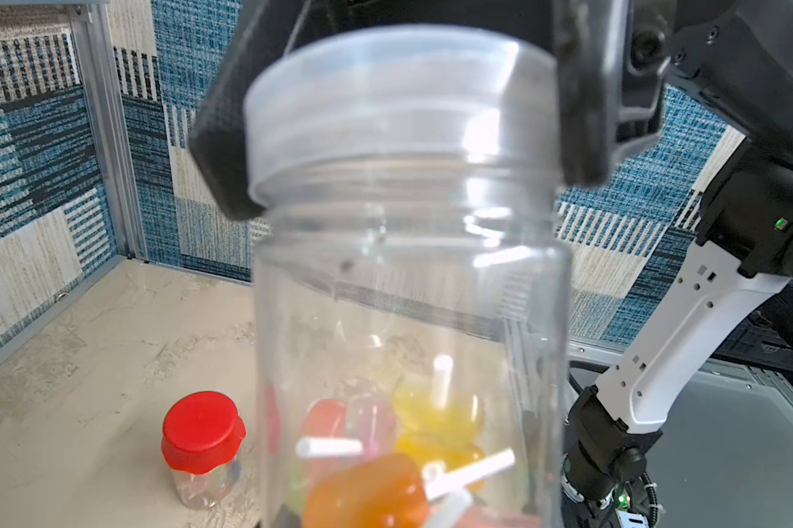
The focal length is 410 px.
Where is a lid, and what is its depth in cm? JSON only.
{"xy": [204, 432], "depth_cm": 37.9}
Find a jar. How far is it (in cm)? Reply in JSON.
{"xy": [428, 513], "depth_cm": 6.0}
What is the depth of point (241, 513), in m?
0.426
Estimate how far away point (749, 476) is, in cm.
60.5
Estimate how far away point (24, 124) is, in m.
0.517
